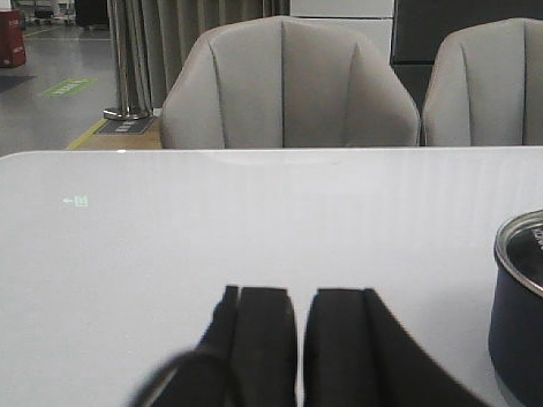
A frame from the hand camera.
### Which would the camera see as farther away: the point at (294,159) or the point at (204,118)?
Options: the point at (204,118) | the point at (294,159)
the point at (204,118)

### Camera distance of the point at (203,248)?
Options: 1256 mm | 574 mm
574 mm

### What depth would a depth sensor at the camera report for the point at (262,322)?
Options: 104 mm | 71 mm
104 mm

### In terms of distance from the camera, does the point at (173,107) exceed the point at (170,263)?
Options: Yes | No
Yes

